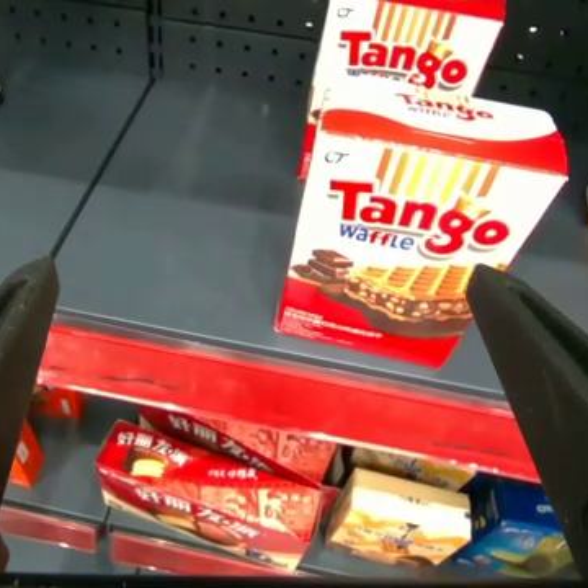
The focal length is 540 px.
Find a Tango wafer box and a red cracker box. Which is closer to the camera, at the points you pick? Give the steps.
Tango wafer box: at (436, 178), depth ≈ 22.1 cm
Red cracker box: at (211, 497), depth ≈ 57.9 cm
Compare the depths: 22.1 < 57.9
Closer to the camera: Tango wafer box
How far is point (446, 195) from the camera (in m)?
0.225
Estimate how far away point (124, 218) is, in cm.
38.3
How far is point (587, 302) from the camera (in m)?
0.360
